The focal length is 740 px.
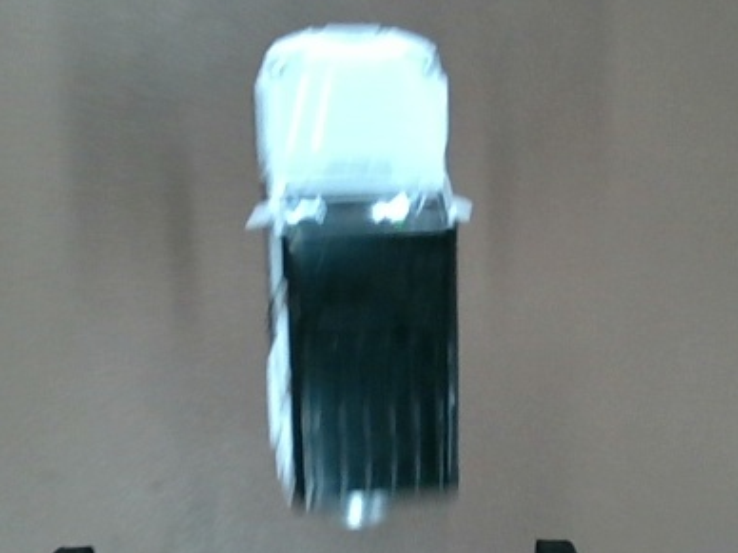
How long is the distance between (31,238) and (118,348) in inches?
1.62

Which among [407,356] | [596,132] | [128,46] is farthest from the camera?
[596,132]

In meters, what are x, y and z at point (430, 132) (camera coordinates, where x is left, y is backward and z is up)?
(-0.015, -0.178, 0.035)

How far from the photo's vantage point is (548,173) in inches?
9.18

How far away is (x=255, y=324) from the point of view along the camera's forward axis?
0.227m

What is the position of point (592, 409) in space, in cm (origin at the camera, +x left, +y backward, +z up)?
(-7.5, -24.6, -4.5)

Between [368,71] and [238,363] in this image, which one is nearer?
[368,71]

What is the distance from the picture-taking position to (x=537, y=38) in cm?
22.7

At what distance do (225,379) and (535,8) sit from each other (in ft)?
0.488

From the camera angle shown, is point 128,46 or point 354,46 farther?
point 128,46

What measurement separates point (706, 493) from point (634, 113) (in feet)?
0.440

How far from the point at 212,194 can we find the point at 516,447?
128mm

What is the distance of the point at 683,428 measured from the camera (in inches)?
9.90

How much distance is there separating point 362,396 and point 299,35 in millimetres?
112

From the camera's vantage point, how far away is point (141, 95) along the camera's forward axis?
8.42 inches

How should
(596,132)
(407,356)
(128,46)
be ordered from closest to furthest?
(407,356)
(128,46)
(596,132)

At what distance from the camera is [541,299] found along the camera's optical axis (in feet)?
0.782

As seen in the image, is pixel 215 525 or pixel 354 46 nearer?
pixel 354 46

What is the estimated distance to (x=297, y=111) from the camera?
0.171 m

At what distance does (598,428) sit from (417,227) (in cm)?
12.3

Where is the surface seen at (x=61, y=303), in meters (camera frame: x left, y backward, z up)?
(0.091, -0.219, -0.008)

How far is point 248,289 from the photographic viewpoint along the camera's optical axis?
0.740 feet

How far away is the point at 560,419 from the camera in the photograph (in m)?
0.245
